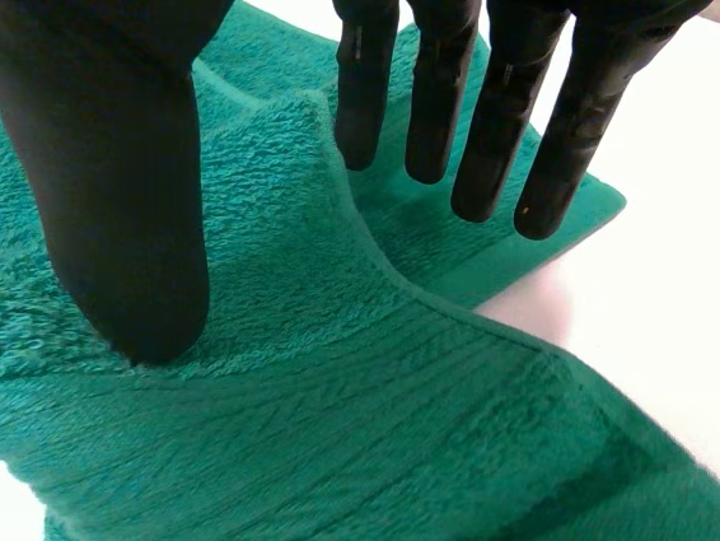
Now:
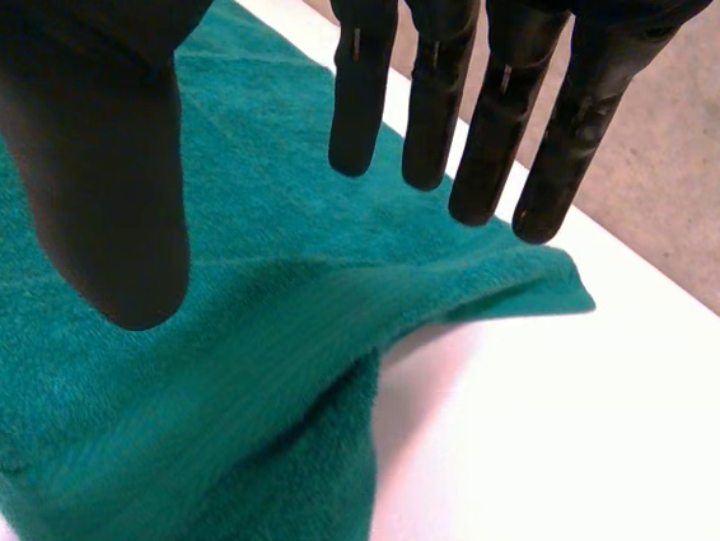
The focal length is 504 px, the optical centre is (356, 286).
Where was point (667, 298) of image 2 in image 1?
out of view
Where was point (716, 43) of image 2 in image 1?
out of view
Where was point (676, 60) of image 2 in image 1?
out of view
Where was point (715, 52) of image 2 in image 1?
out of view
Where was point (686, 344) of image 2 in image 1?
out of view
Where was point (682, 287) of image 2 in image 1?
out of view
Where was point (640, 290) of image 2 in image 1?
out of view
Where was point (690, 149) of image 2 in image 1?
out of view
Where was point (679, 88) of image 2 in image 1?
out of view
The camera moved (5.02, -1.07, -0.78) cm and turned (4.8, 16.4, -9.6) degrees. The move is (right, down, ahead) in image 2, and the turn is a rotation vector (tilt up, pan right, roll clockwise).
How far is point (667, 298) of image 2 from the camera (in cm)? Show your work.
Same point in image 1: out of view, so can't triangulate
Depth by eye: about 51.4 cm
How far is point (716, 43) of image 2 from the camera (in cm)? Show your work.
Same point in image 1: out of view, so can't triangulate
Depth by eye: about 48.9 cm
